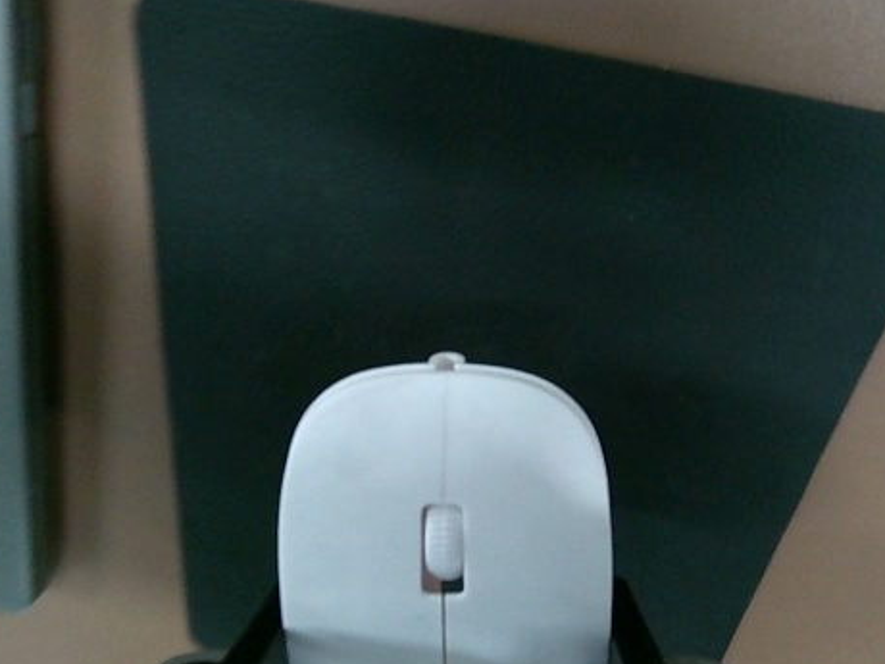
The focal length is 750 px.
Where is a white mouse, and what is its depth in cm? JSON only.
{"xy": [445, 551], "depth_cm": 13.1}
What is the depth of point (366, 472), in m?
0.129
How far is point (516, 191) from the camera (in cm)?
15.2
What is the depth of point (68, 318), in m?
0.181
